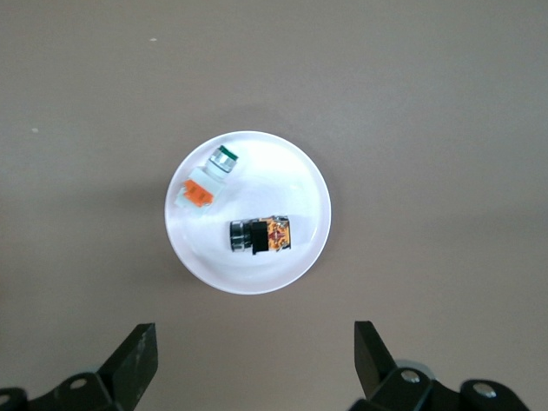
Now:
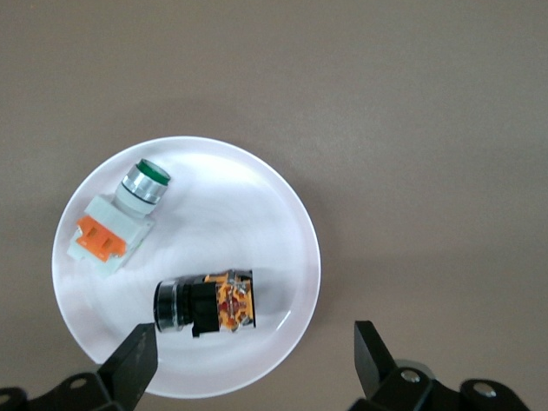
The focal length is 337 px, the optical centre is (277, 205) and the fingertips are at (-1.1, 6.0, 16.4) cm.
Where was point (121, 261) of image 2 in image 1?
[208, 208]
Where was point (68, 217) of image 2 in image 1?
[176, 180]
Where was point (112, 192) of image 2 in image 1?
[203, 165]
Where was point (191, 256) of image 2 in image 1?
[248, 206]
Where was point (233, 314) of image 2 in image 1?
[277, 241]
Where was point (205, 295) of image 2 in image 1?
[260, 228]
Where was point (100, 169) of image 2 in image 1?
[196, 151]
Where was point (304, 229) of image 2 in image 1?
[321, 191]
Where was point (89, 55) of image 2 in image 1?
[184, 77]
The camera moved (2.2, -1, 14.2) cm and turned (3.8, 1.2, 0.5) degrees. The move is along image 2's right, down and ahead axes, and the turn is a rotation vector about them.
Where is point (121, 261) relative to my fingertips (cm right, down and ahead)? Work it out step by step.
Match in image 1: (208, 208)
Lens distortion: small
Without the rotation = (208, 208) rotated by (-3.8, -1.2, -0.5) degrees = (201, 231)
Shift in x = 201 − 121 = 80 px
Pixels from centre = 201 − 277 = -76 px
Depth = (focal length × move right − pixels from centre × move ahead) ÷ shift = (337 × 2.2 − (-76) × 14.2) ÷ 80 = (741.4 − (-1079.2)) ÷ 80 = 1820.6 ÷ 80 = 22.8 cm
Right of the camera = (x − centre x) × depth ÷ focal length = (121 − 277) × 22.8 ÷ 337 = -10.6 cm
Down from the camera = (y − centre y) × depth ÷ focal length = (261 − 205) × 22.8 ÷ 337 = 3.8 cm
Offset = (right, down, depth) − fingertips = (-10.6, 3.8, 22.8) − (-1.1, 6.0, 16.4) = (-9.5, -2.2, 6.4) cm
Between the fingers? no
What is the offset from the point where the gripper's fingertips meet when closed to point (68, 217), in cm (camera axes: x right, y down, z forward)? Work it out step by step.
Match in image 1: (176, 180)
Lens distortion: small
Without the rotation = (176, 180) rotated by (-3.8, -1.2, -0.5) degrees = (168, 203)
Shift in x = 168 − 68 = 100 px
Pixels from centre = 168 − 277 = -109 px
Depth = (focal length × move right − pixels from centre × move ahead) ÷ shift = (337 × 2.2 − (-109) × 14.2) ÷ 100 = (741.4 − (-1547.8)) ÷ 100 = 2289.2 ÷ 100 = 22.9 cm
Right of the camera ≈ -14.4 cm
Down from the camera ≈ 0.8 cm
Offset = (right, down, depth) − fingertips = (-14.4, 0.8, 22.9) − (-1.1, 6.0, 16.4) = (-13.3, -5.2, 6.5) cm
Between the fingers? no
